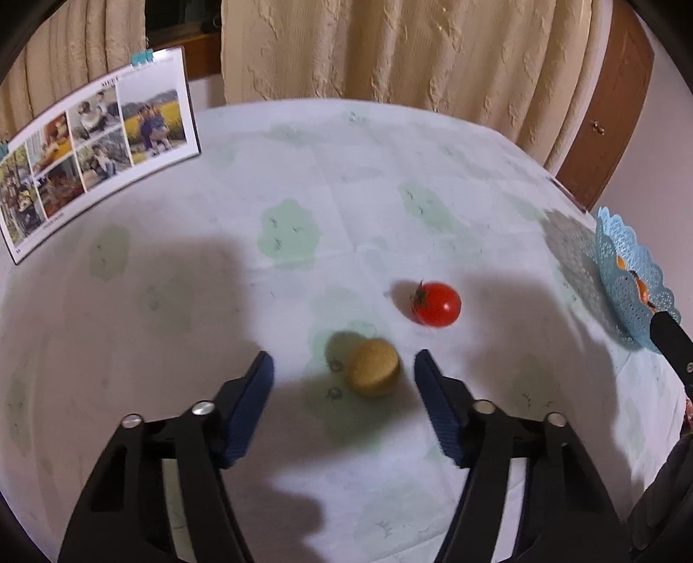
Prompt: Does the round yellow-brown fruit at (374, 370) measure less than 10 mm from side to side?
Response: no

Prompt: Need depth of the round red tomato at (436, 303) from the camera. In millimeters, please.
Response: 136 mm, roughly.

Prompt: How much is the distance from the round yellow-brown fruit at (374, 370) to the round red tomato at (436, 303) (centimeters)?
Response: Estimated: 5 cm.

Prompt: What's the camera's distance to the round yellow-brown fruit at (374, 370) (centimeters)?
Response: Estimated at 11 cm.

